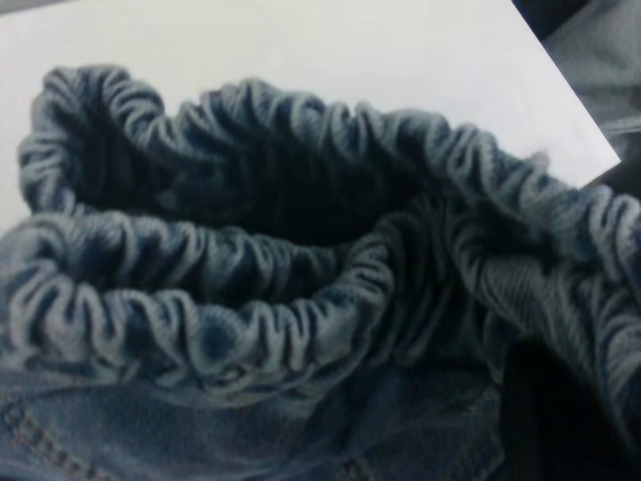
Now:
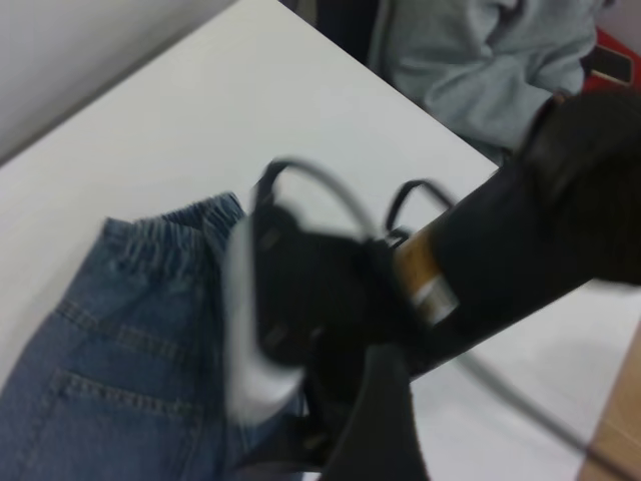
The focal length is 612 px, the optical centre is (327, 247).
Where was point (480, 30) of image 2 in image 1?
out of view
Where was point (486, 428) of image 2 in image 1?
out of view
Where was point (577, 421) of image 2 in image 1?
out of view
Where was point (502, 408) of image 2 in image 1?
out of view
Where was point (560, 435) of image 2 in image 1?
out of view
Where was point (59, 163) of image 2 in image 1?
out of view
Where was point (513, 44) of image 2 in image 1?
out of view
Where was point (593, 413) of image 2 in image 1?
out of view
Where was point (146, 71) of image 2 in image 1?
out of view
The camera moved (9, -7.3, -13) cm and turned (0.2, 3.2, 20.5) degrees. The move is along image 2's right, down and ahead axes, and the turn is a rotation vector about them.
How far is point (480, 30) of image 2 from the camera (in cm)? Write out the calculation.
Match in image 1: out of view, so can't triangulate
Estimated depth ≈ 94.9 cm
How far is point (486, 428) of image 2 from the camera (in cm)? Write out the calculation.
Match in image 1: out of view, so can't triangulate
Estimated depth ≈ 54.7 cm
